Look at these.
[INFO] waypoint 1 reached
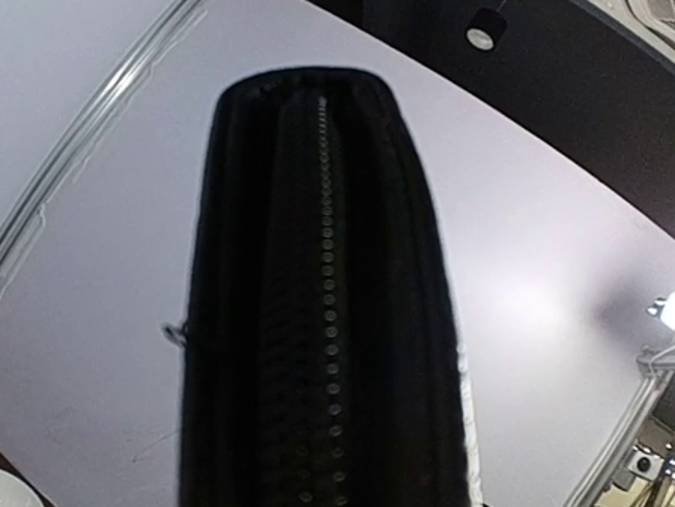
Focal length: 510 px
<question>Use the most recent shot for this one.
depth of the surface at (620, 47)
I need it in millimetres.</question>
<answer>2115 mm from the camera.</answer>
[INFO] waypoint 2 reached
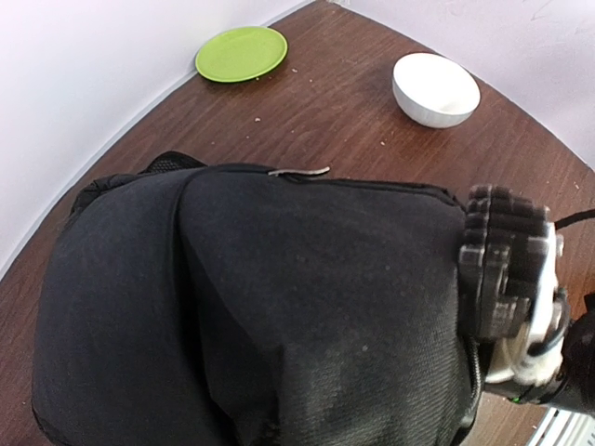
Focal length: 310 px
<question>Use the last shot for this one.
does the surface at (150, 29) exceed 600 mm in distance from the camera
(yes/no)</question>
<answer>No.</answer>
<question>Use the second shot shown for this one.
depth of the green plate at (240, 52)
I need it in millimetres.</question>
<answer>Looks like 454 mm.</answer>
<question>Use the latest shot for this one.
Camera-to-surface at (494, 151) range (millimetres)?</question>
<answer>Roughly 387 mm.</answer>
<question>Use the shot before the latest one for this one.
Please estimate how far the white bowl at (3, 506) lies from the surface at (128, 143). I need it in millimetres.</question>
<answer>Roughly 603 mm in a straight line.</answer>
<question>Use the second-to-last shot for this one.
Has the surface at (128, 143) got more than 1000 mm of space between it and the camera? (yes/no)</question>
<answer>No.</answer>
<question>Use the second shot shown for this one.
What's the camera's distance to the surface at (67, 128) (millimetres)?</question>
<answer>I'd estimate 351 mm.</answer>
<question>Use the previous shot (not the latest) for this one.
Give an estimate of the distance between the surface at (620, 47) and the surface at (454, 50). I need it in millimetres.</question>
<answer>Somewhere around 1174 mm.</answer>
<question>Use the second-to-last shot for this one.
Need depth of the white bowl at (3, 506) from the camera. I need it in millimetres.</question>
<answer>The white bowl at (3, 506) sits about 489 mm away.</answer>
